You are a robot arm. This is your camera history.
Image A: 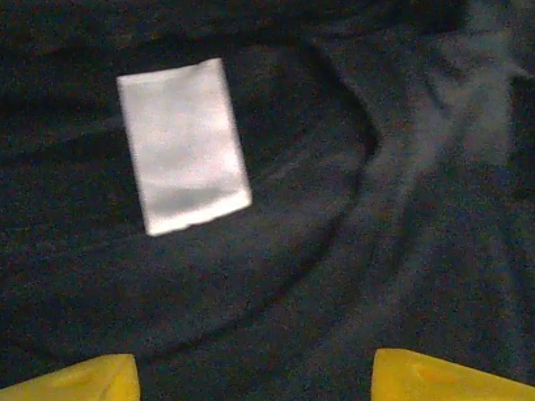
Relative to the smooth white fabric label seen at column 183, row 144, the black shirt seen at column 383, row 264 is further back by 4.1 centimetres.
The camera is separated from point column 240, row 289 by 15.9 centimetres.
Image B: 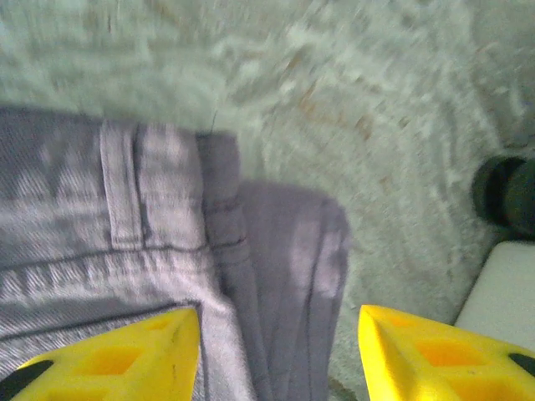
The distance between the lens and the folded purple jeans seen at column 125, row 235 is 14.4 centimetres.
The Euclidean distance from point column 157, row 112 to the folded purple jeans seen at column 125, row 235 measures 7.3 centimetres.
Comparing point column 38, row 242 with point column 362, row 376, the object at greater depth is point column 362, row 376.
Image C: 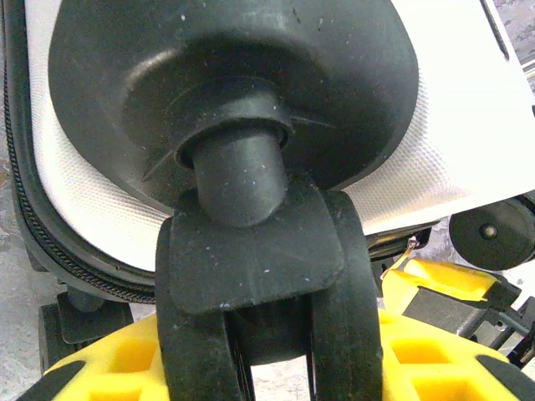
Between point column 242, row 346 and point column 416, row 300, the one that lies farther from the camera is point column 416, row 300.
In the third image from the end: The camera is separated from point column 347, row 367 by 17.8 centimetres.
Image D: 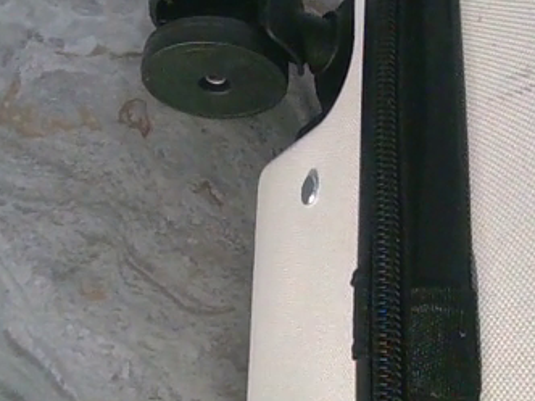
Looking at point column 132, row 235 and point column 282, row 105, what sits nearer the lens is point column 132, row 235.
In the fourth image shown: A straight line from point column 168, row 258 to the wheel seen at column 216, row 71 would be 7.5 centimetres long.
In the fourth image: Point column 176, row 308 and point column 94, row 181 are 5.9 centimetres apart.
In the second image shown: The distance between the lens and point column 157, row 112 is 17.9 centimetres.
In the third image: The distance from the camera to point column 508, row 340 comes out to 18.4 centimetres.
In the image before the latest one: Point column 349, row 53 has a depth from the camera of 6.2 centimetres.
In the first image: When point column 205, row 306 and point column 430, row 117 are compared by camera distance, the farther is point column 430, row 117.
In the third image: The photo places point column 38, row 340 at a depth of 19.8 centimetres.
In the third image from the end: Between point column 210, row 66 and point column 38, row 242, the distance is 12.4 centimetres.
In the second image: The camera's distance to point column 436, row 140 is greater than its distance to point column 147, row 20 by 7.2 centimetres.
